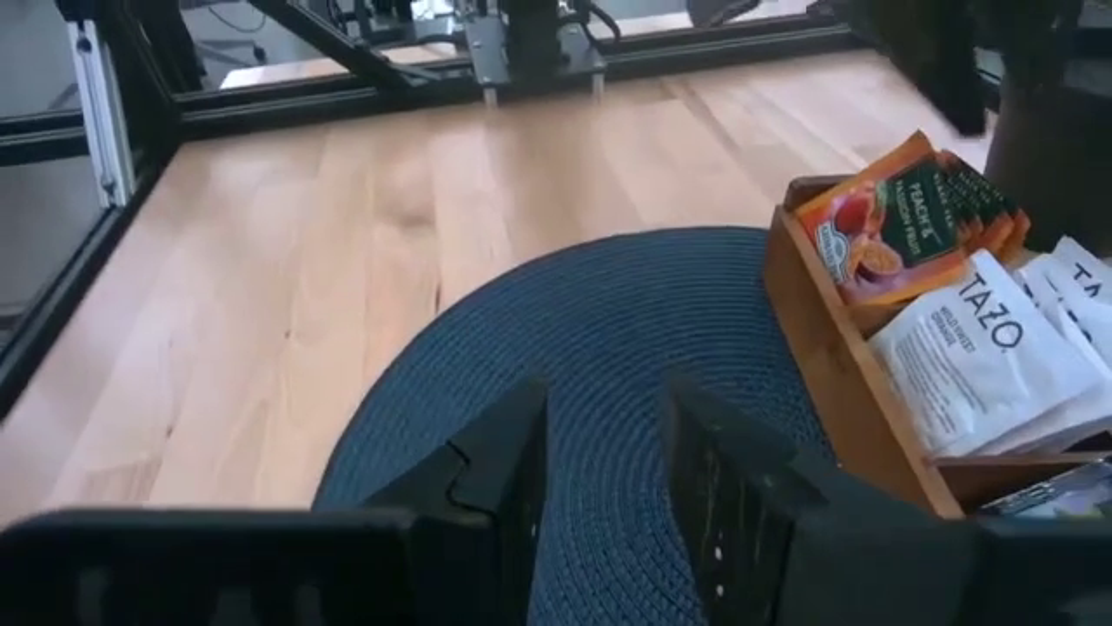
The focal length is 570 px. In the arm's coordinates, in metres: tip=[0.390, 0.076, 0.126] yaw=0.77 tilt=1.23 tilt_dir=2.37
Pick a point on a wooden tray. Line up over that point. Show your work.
Wooden tray: pixel (947, 486)
Going straight down, the gripper lands: below the image
Offset right in the image ≈ 0.118 m
Offset up in the image ≈ 0.040 m
Image right, in the arm's axes = (cos(yaw), sin(yaw)) = (cos(0.77), sin(0.77)) = (0.718, 0.696)
Image up, in the arm's axes = (-sin(yaw), cos(yaw)) = (-0.696, 0.718)
Move = offset right × image right + offset up × image up = 0.118 × (0.718, 0.696) + 0.040 × (-0.696, 0.718) = (0.057, 0.111) m
New position = tip + move = (0.390, 0.076) + (0.057, 0.111) = (0.447, 0.187) m
Length of the move = √(0.057² + 0.111²) = 0.125 m
Lined up already (within 0.02 m)? 0.125 ≥ 0.02, so no
